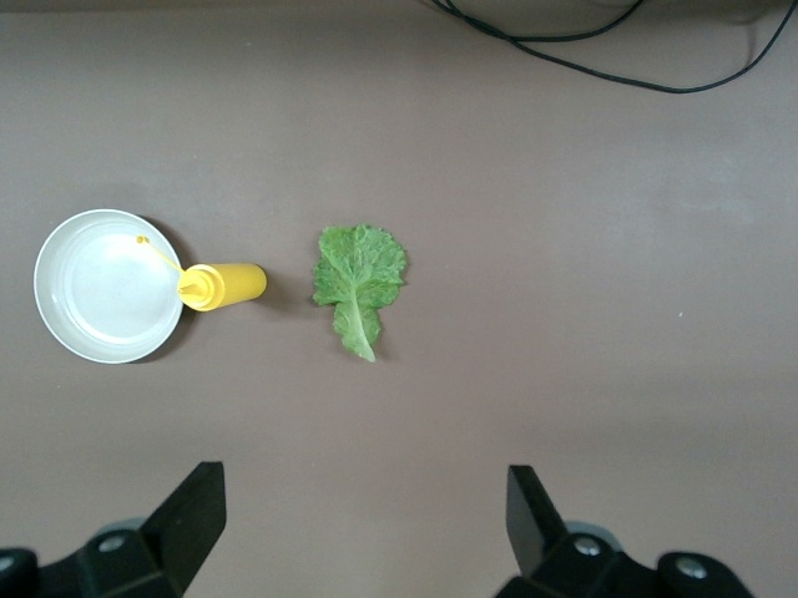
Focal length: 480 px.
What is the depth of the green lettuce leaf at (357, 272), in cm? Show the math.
Physical size ≈ 13.9 cm
Endpoints: (335, 331), (374, 227)
Size in pixels = √((374 - 335)² + (331 - 227)²) = 111 px
Distance = focal length × physical size / size in pixels = 480 × 13.9 / 111 = 60.1 cm
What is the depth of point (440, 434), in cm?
62.8
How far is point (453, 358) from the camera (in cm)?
62.0
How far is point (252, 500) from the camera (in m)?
0.651
